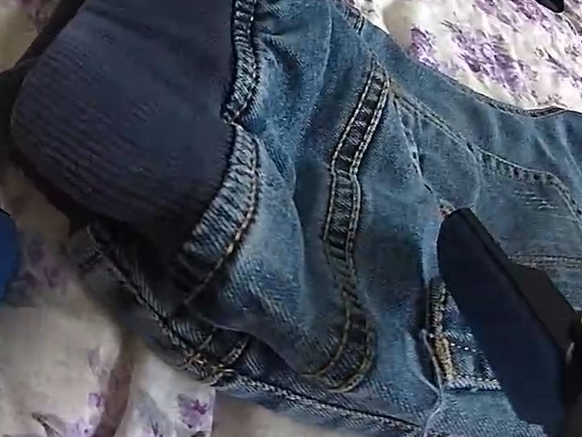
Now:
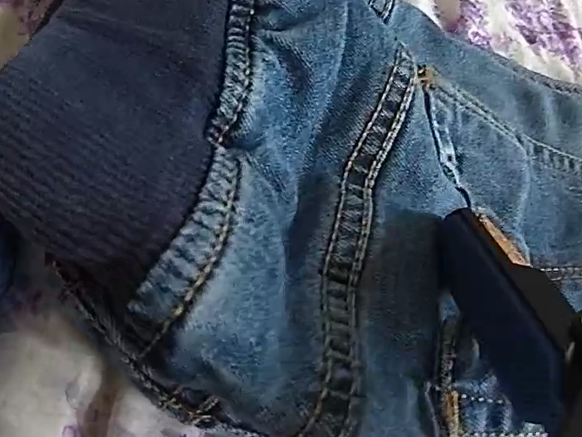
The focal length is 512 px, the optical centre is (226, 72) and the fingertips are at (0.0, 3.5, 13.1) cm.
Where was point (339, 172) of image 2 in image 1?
[327, 159]
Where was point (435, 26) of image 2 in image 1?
[396, 46]
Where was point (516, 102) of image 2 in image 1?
[466, 117]
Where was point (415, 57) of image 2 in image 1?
[384, 68]
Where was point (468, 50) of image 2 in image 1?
[424, 69]
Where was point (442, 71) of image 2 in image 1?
[404, 85]
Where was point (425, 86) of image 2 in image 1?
[392, 94]
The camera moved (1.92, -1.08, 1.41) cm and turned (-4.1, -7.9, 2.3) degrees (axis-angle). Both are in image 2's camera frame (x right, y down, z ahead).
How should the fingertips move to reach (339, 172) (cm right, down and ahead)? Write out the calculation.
In image 1: (327, 159)
Lens distortion: small
With the camera's turn undone = (327, 159) rotated by (4.1, 7.9, -2.3) degrees = (404, 119)
Disparity in x = 404 - 339 = 65 px
Pixels from centre = 404 - 226 = 178 px
Depth = (focal length × move right - pixels from centre × move ahead) / disparity = (512 × 1.92 - 178 × 1.41) / 65 = (983.04 - 250.98) / 65 = 732.06 / 65 = 11.3 cm
Right of the camera = (x - centre x) × depth / focal length = (339 - 226) × 11.3 / 512 = 2.5 cm
Down from the camera = (y - centre y) × depth / focal length = (172 - 72) × 11.3 / 512 = 2.2 cm
From the fingertips = (right, down, depth) - fingertips = (2.5, 2.2, 11.3) - (0.0, 3.5, 13.1) = (2.5, -1.3, -1.8) cm
Between the fingers? maybe
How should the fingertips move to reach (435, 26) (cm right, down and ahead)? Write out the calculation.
In image 1: (396, 46)
Lens distortion: too large to triangulate
Estimated depth ≈ 16.7 cm
Right of the camera ≈ 7.3 cm
Down from the camera ≈ -1.6 cm
From the fingertips = (right, down, depth) - fingertips = (7.3, -1.6, 16.7) - (0.0, 3.5, 13.1) = (7.3, -5.1, 3.6) cm
Between the fingers? no
